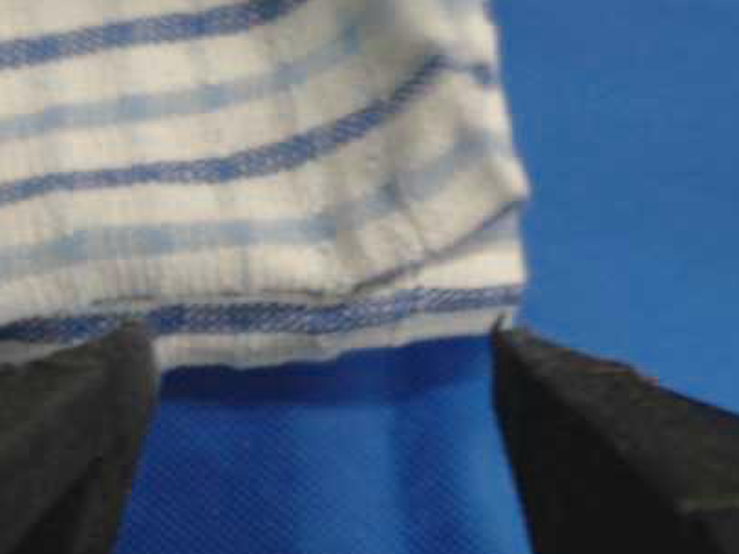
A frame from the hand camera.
Between point 655,478 and the towel seen at 119,119, the lens is nearest to point 655,478.
Measured from the camera, point 108,490 is 141 millimeters away.
The distance from the camera to point 558,465 is 133 millimeters.
Point 271,514 and point 101,351 differ in depth, and the closer of them is point 101,351.
In the depth comparison of point 531,518 and point 705,492, the closer one is point 705,492.
Measured point to point, point 101,351 and the towel seen at 119,119 are 60 millimeters apart.
The real-world distance between point 655,478 and point 271,514 is approximately 91 millimeters.
